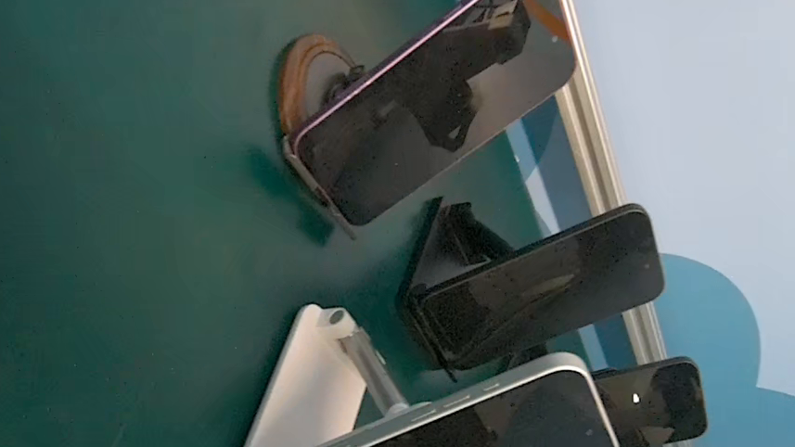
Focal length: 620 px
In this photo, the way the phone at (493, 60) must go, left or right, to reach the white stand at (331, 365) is left.
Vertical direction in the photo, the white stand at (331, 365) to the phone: up.
